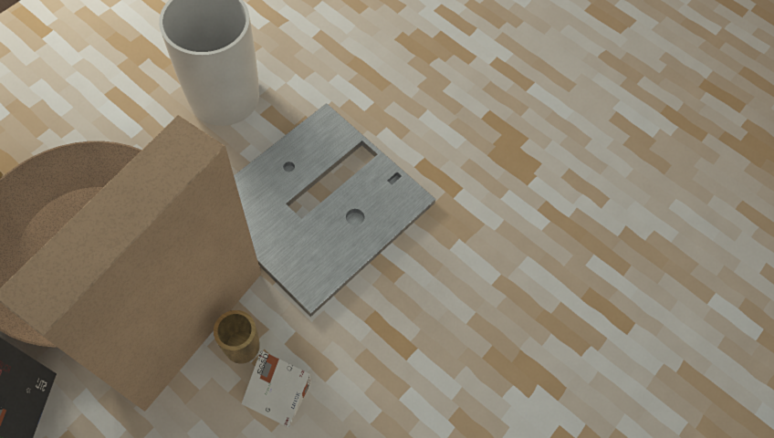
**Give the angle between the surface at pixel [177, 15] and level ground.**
approx. 90°

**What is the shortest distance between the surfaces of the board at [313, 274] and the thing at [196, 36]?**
approx. 45 mm

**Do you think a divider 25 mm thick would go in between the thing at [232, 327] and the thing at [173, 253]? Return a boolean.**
false

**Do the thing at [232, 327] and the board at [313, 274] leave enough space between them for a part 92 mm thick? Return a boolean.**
false

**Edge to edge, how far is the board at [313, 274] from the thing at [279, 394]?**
approx. 51 mm

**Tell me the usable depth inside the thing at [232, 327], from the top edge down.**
approx. 44 mm

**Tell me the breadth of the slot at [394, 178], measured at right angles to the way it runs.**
approx. 7 mm

